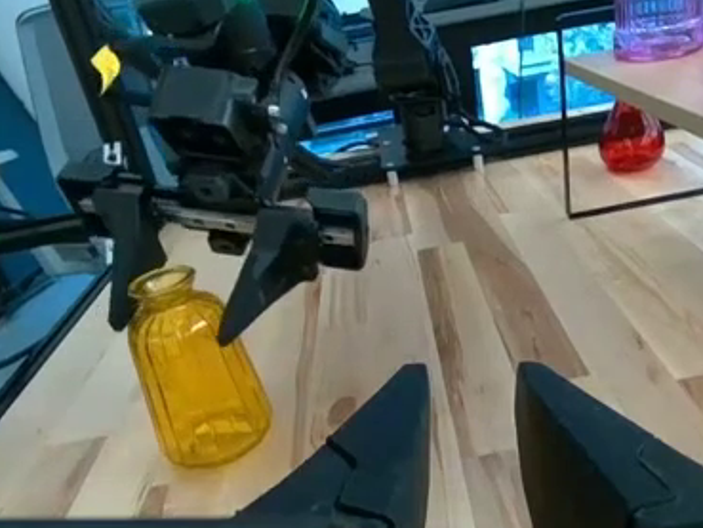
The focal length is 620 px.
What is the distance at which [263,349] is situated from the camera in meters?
0.476

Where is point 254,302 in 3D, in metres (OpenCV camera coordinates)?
(-0.052, 0.021, 0.347)

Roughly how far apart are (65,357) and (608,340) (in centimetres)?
42.6

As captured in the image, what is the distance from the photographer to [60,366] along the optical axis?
20.44 inches

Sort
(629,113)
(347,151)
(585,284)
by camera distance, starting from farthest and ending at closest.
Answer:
(347,151), (629,113), (585,284)

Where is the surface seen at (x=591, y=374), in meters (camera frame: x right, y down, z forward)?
(0.147, 0.068, 0.365)

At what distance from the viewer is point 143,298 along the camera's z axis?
0.344 metres

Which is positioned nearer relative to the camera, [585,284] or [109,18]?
[585,284]

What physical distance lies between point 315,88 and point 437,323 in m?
0.197

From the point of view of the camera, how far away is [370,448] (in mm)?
72

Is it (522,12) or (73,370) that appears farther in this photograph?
(522,12)

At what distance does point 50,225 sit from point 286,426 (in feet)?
1.925

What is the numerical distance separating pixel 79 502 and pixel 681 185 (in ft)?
1.872

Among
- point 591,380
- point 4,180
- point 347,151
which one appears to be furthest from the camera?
point 4,180

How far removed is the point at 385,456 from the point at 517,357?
34.4cm

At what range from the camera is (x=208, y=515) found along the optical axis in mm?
332

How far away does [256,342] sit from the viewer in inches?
19.20

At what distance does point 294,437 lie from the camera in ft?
1.230

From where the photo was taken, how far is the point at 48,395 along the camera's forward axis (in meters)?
0.482

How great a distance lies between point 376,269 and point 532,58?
0.756 meters

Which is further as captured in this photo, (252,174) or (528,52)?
(528,52)

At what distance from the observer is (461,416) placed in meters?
0.358

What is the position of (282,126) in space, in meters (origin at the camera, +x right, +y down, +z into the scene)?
(-0.041, -0.084, 0.392)
